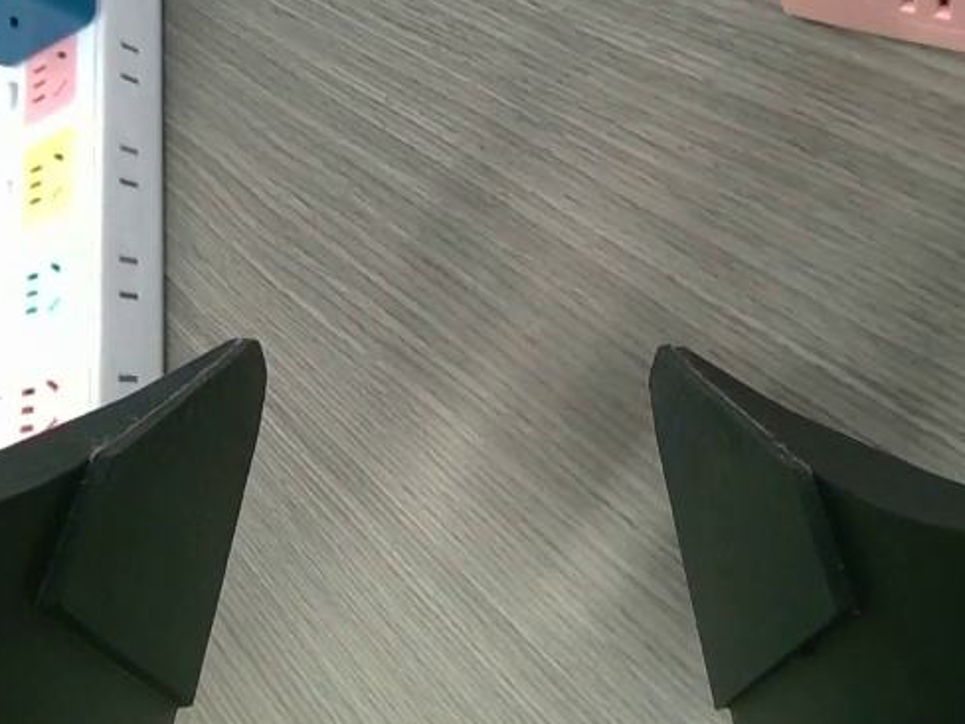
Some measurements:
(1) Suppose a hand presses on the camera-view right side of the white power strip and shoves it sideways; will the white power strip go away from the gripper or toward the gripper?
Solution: Away from the gripper.
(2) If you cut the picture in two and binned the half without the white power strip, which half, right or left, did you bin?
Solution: Right.
